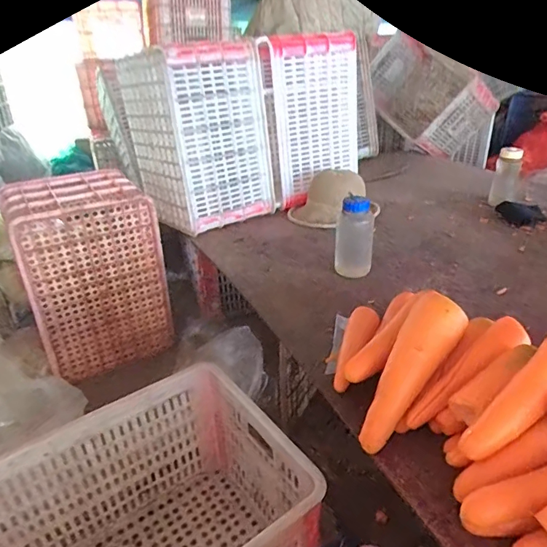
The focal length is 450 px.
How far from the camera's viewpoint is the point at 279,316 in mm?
858

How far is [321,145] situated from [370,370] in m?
0.88

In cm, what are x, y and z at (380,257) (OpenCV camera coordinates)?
(24.9, -3.8, 105.3)

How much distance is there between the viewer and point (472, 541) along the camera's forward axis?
0.49 metres

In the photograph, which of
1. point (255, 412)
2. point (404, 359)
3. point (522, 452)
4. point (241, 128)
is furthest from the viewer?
point (241, 128)

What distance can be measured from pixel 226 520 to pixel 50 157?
6.187ft

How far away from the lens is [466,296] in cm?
89.8

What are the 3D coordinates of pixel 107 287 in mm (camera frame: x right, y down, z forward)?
(-428, 37, 1164)

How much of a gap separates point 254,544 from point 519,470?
32.0 centimetres

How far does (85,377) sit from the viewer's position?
4.157 feet

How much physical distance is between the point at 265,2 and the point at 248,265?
6.069 ft

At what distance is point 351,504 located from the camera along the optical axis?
0.89m

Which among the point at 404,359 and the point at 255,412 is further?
the point at 255,412

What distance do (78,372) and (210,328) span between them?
403mm

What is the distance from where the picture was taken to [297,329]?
2.681 feet

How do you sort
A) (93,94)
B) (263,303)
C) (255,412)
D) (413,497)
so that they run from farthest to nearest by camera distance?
(93,94)
(263,303)
(255,412)
(413,497)

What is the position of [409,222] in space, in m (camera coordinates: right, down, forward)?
(0.374, -0.139, 1.237)

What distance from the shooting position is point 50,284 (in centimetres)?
108.4

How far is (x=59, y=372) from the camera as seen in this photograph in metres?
1.21

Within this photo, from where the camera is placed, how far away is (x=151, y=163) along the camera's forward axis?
4.220 feet

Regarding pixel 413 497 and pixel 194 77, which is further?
pixel 194 77

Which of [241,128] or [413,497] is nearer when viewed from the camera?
[413,497]

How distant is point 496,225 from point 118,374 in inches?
43.34
